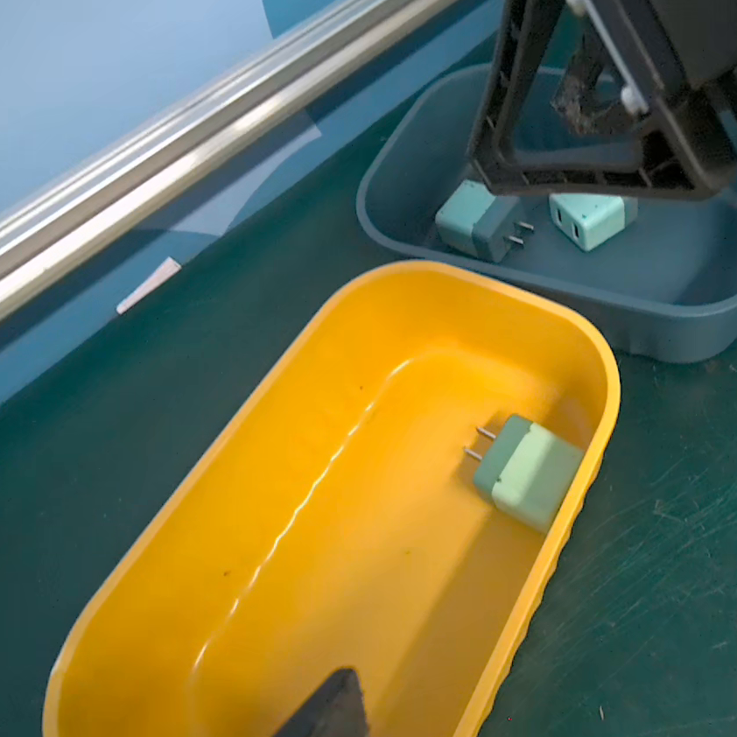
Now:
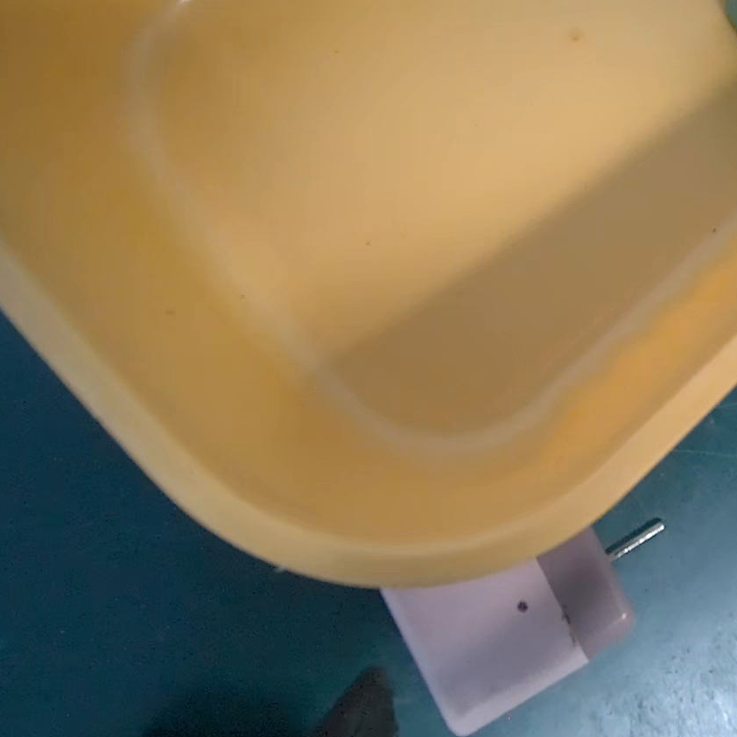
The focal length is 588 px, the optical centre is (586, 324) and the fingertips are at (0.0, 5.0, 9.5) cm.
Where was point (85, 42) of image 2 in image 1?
[159, 704]
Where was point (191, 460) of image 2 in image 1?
out of view
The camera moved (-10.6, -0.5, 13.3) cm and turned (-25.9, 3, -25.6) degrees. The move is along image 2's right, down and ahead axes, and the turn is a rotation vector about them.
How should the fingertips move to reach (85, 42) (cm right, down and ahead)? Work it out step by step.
Match in image 1: (159, 704)
Lens distortion: small, but non-square pixels can throw off triangulation
Depth by eye ≈ 12.5 cm
Right of the camera ≈ -10.7 cm
Down from the camera ≈ -5.7 cm
From the fingertips = (right, down, depth) − fingertips = (-10.7, -5.7, 12.5) − (0.0, 5.0, 9.5) = (-10.7, -10.7, 3.0) cm
Would the fingertips close on that exact spot? no
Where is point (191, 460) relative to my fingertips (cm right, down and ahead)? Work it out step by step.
Match in image 1: out of view, so can't triangulate
Depth by eye ≈ 8.7 cm
Right of the camera = (x − centre x) × depth ÷ focal length = (191 − 586) × 8.7 ÷ 588 = -5.8 cm
Down from the camera = (y − centre y) × depth ÷ focal length = (460 − 324) × 8.7 ÷ 588 = 2.0 cm
From the fingertips = (right, down, depth) − fingertips = (-5.8, 2.0, 8.7) − (0.0, 5.0, 9.5) = (-5.8, -3.0, -0.8) cm
Would the fingertips close on that exact spot? no
